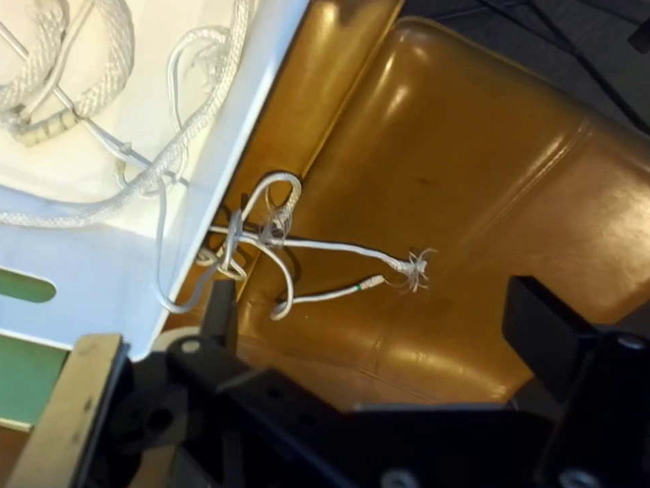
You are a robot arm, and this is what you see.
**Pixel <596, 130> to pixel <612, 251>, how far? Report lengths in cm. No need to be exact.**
approximately 16 centimetres

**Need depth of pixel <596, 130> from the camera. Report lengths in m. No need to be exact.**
approximately 0.50 metres

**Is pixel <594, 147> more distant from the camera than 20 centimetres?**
yes

